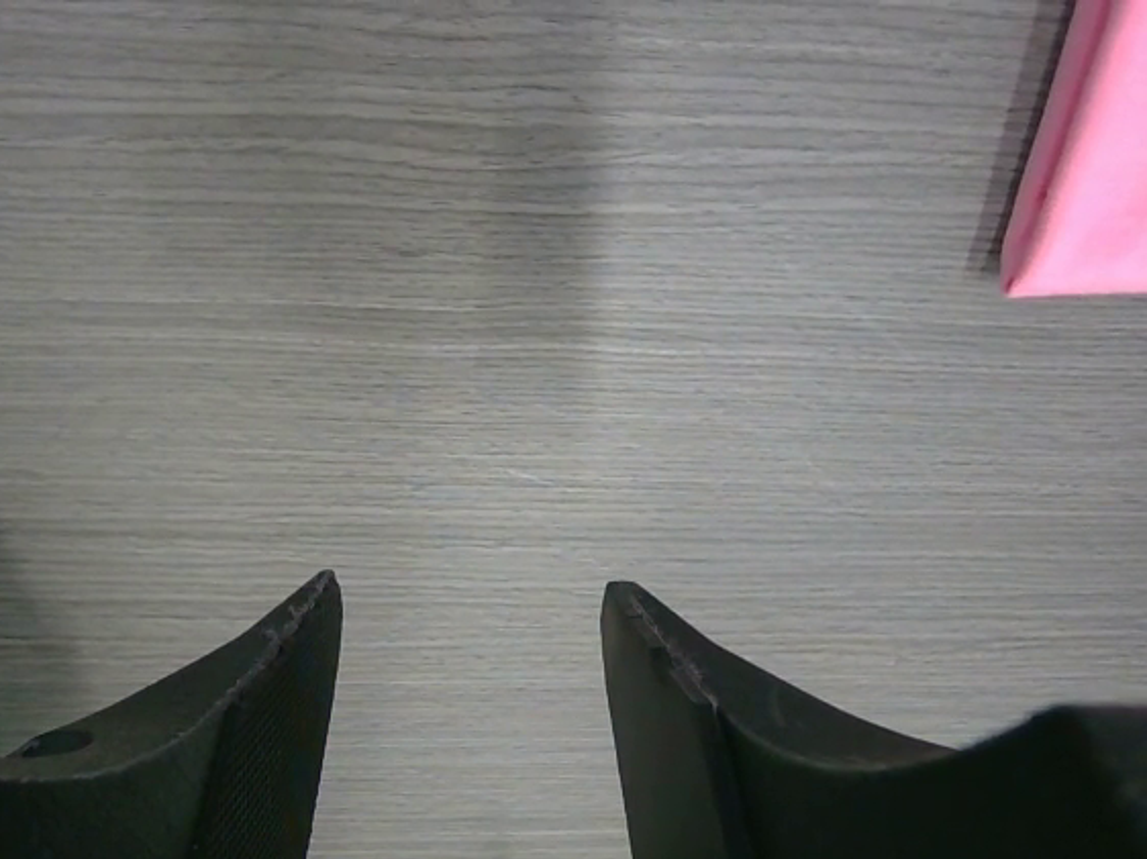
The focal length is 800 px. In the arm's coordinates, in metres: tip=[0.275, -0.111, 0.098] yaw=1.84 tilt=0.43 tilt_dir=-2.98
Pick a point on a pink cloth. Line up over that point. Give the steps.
Pink cloth: pixel (1076, 235)
Going straight down, the gripper lands at: (465, 425)
Offset right in the picture ≈ 0.152 m
Offset up in the picture ≈ 0.055 m
Picture right, in the arm's axes = (cos(yaw), sin(yaw)) = (cos(1.84), sin(1.84)) = (-0.266, 0.964)
Picture up, in the arm's axes = (-sin(yaw), cos(yaw)) = (-0.964, -0.266)
Move = offset right × picture right + offset up × picture up = 0.152 × (-0.266, 0.964) + 0.055 × (-0.964, -0.266) = (-0.093, 0.132) m
New position = tip + move = (0.275, -0.111) + (-0.093, 0.132) = (0.182, 0.021) m
Distance to move = √((-0.093)² + 0.132²) = 0.161 m
Lined up already (within 0.02 m)? 0.161 ≥ 0.02, so no
